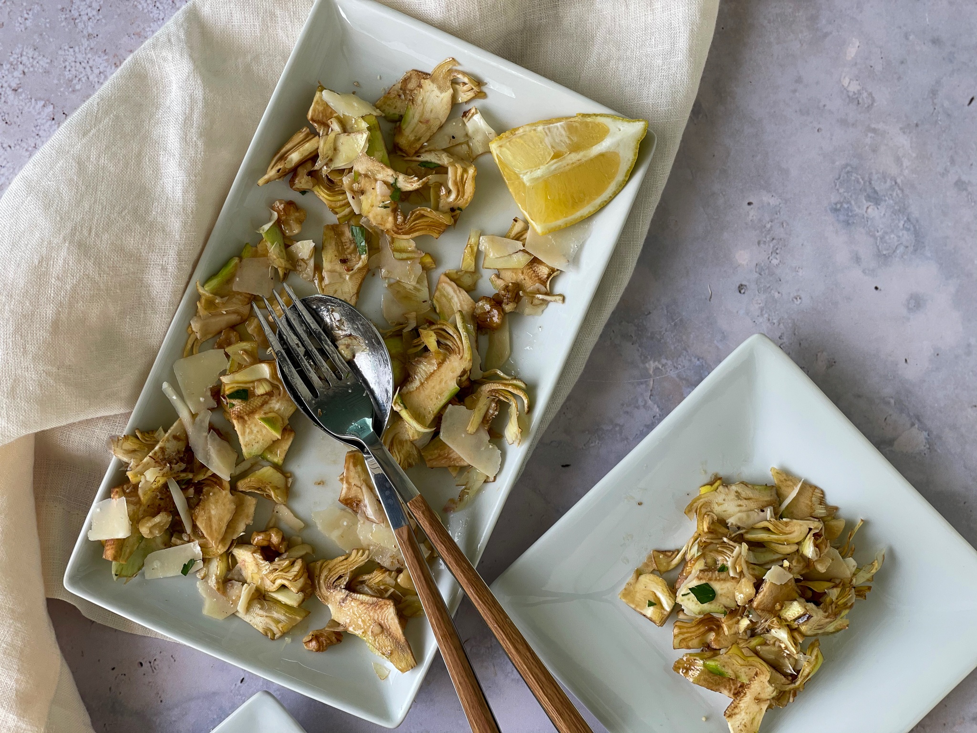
Q1. Say which is physically larger, the fork tine at <282, 357> or the salad serving at <425, 342>.
A) the fork tine
B) the salad serving
A1. B

Q2. width of the lemon wedge at <566, 165>?
A) 2 centimetres
B) 7 centimetres
C) 4 centimetres
D) 12 centimetres
A2. C

Q3. Depth to the lemon wedge at <566, 165>, please.
A) 81 centimetres
B) 172 centimetres
C) 38 centimetres
D) 18 centimetres
A3. C

